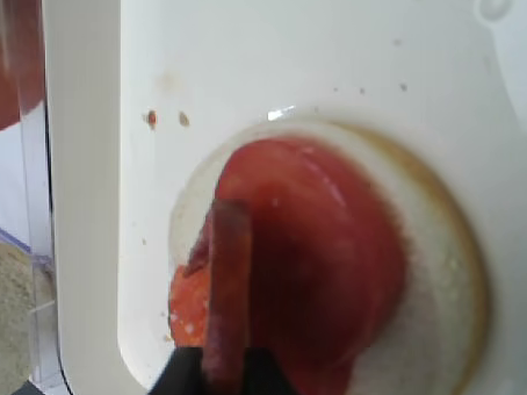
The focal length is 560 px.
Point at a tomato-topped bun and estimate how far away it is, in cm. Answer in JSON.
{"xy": [369, 289], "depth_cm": 12.5}
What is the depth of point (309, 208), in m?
0.129
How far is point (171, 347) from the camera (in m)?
0.226
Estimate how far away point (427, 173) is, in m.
0.131
